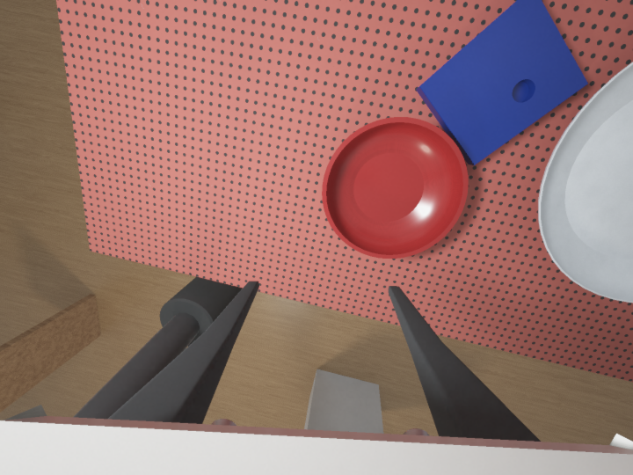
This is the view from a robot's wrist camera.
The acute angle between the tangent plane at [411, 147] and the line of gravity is 62°.
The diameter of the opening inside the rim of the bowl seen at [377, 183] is 141 mm.
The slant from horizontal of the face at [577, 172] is 0°.
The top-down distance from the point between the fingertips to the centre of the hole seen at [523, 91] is 204 mm.
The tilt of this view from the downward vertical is 21°.
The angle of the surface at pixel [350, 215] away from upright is 59°.
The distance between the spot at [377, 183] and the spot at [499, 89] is 143 mm.
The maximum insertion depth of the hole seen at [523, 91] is 10 mm.
